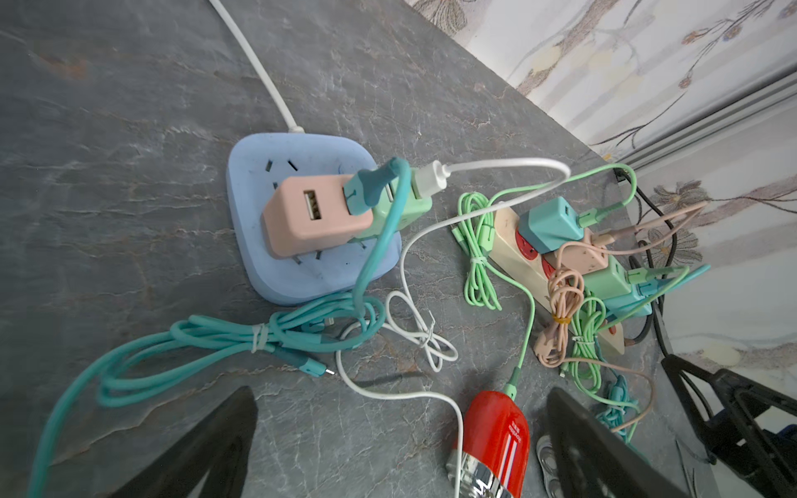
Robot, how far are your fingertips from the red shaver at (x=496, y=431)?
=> about 5.3 inches
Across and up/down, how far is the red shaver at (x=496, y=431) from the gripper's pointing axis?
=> right: 2.5 inches, down: 4.2 inches
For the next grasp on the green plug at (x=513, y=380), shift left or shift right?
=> right
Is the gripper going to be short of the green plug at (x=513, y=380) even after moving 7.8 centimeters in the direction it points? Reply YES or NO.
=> YES
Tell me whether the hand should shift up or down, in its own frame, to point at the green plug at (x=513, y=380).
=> down
